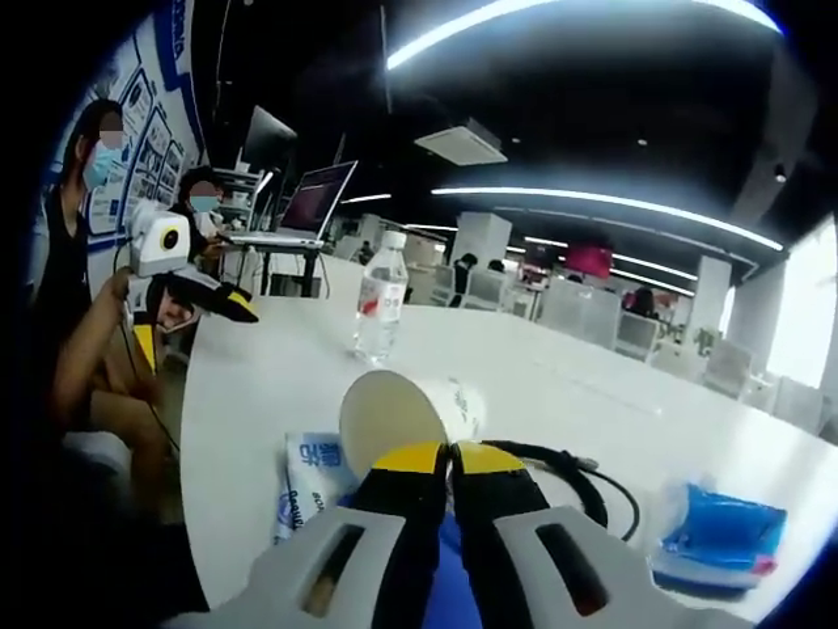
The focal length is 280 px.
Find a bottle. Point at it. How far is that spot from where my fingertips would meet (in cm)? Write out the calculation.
Where the fingertips would meet: at (470, 432), depth ≈ 12.8 cm
Bottle: at (385, 271), depth ≈ 34.9 cm
Forward = object depth - fingertip depth = 34.9 - 12.8 = 22.1 cm
Right of the fingertips ≈ -9.0 cm
Down from the fingertips ≈ -11.5 cm
Distance = sqrt(forward^2 + right^2 + down^2) = sqrt(22.1^2 + (-9.0)^2 + (-11.5)^2) = 26.5 cm
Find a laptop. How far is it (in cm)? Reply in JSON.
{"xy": [301, 228], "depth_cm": 70.9}
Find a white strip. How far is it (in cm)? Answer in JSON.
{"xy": [659, 209], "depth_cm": 303.3}
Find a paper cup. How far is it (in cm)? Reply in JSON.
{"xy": [390, 412], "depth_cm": 13.9}
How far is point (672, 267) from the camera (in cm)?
429.2
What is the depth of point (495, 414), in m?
0.31
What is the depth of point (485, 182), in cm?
455.7
